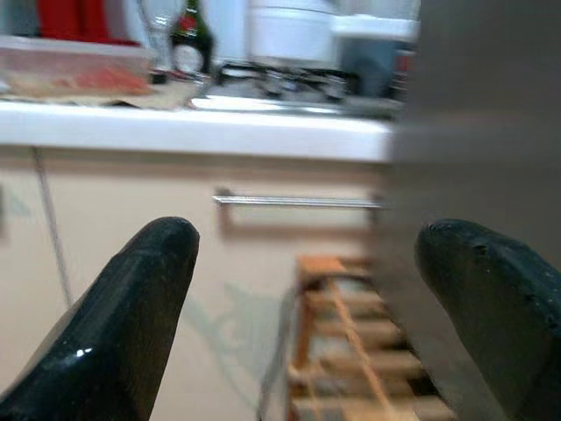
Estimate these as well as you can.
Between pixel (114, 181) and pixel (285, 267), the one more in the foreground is pixel (114, 181).
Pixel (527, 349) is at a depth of 2.5 inches.
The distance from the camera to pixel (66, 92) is 16.9 inches.
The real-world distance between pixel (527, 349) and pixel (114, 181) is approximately 16.2 inches.
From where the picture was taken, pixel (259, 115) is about 15.7 inches away.
